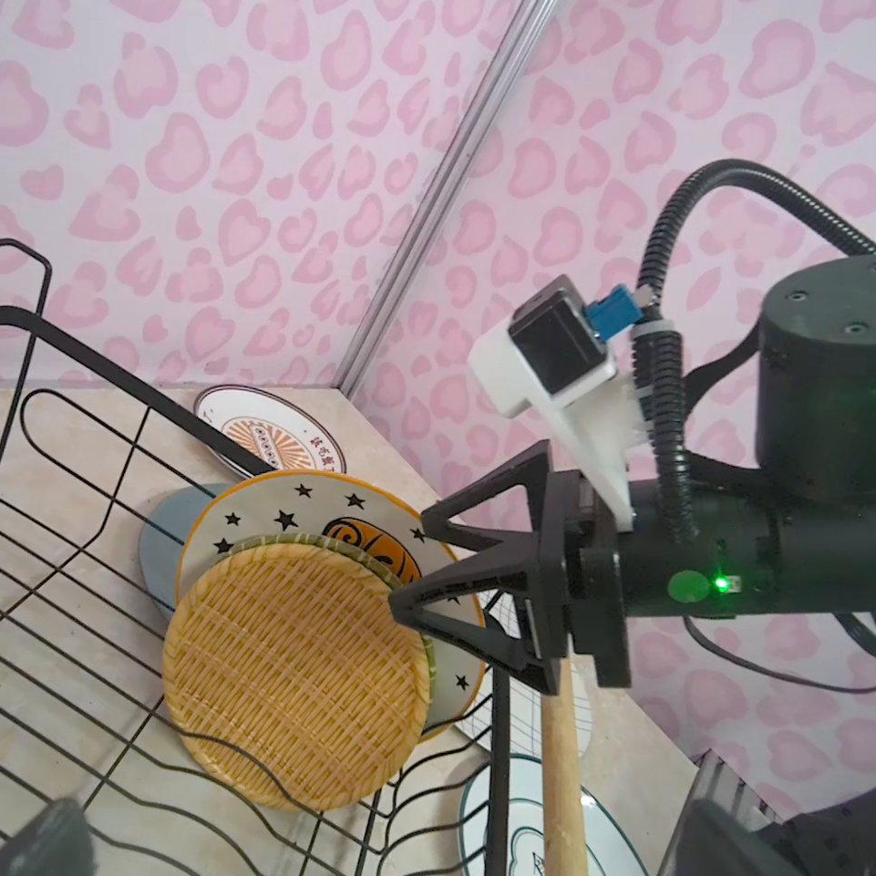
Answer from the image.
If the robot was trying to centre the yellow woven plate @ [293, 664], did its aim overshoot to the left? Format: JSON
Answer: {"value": "no"}
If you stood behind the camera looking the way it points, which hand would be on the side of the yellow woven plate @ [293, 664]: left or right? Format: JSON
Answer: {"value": "left"}
